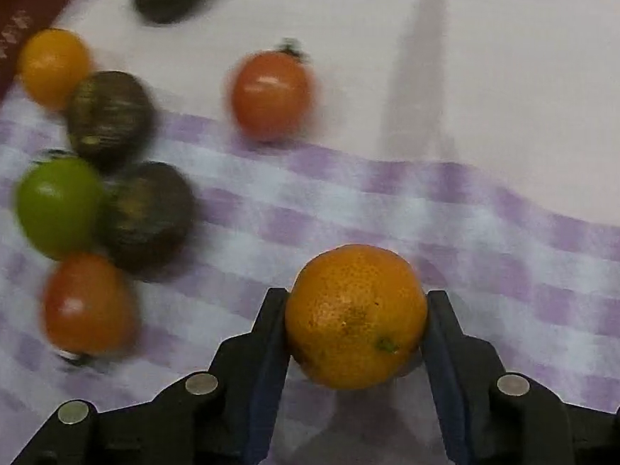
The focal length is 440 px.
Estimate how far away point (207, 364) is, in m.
0.126
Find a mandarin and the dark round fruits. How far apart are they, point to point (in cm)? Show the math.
Mandarin: at (357, 317), depth ≈ 9.6 cm
Dark round fruits: at (144, 213), depth ≈ 12.4 cm
Offset across the image ≈ 6.9 cm
Depth offset = 12.4 - 9.6 = 2.8 cm
Distance = √(offset across the image² + depth offset²) = √(6.9² + 2.8²) = 7.4 cm
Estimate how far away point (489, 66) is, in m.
0.168
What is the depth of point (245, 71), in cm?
14.1
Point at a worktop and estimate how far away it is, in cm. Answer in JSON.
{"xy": [566, 106], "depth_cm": 16.1}
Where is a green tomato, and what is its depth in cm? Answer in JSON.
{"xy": [59, 205], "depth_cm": 11.7}
